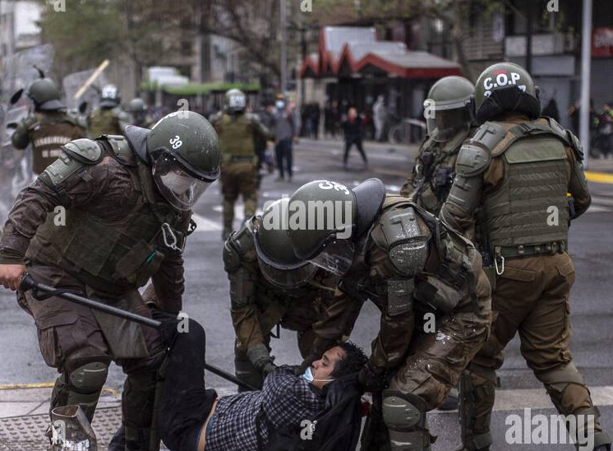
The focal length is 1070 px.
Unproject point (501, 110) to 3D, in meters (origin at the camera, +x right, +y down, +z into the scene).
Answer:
(0.96, -0.57, 5.31)

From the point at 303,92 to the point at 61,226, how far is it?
5035 cm

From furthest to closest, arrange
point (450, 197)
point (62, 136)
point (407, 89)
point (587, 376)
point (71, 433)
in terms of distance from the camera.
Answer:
point (407, 89)
point (62, 136)
point (587, 376)
point (450, 197)
point (71, 433)

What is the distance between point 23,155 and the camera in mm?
13908

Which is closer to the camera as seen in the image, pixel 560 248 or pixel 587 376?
pixel 560 248

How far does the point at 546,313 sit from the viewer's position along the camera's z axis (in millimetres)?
5138

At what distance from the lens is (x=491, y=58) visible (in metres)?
37.0

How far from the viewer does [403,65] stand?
36.9 meters

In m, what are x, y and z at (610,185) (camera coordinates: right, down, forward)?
(6.22, -0.81, 22.01)

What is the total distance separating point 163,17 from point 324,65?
8883mm

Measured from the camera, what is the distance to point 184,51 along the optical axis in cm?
7939

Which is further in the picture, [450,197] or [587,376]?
[587,376]

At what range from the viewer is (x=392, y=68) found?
36753 mm

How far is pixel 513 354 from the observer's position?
312 inches

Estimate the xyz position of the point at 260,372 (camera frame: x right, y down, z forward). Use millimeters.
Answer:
(-223, 718, 5232)

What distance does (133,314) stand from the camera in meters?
4.80

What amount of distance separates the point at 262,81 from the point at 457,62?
1456 cm

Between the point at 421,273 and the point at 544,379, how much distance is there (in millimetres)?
1201

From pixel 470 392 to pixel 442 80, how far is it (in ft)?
8.89

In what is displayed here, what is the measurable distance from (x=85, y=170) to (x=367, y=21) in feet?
144

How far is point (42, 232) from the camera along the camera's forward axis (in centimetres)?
487

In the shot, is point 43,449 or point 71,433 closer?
point 71,433

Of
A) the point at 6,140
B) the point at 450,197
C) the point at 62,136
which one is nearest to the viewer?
the point at 450,197
